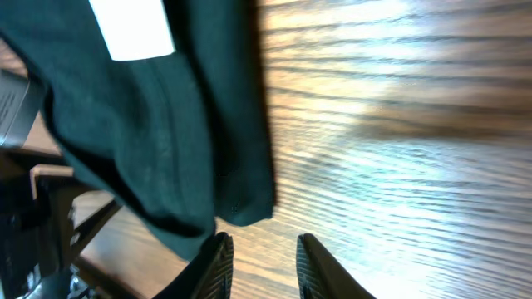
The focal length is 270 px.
fingertip-to-garment at [193, 156] displacement: left: 3.7 centimetres, up: 0.9 centimetres and forward: 5.3 centimetres
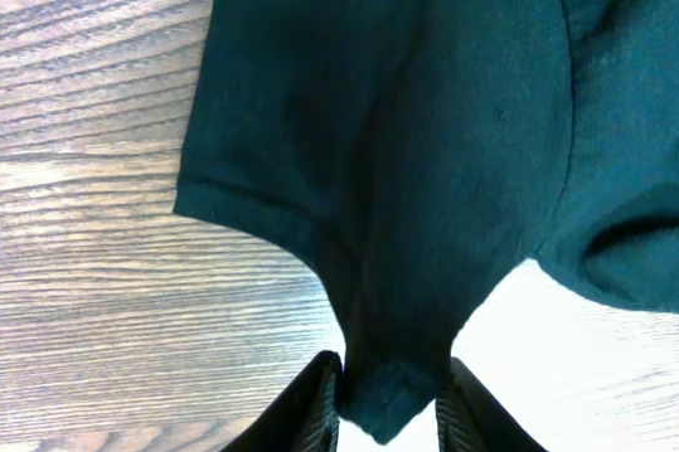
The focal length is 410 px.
fingertip-to-black garment at [436, 139] displacement: right: 1.6 centimetres, up: 3.7 centimetres and forward: 7.2 centimetres
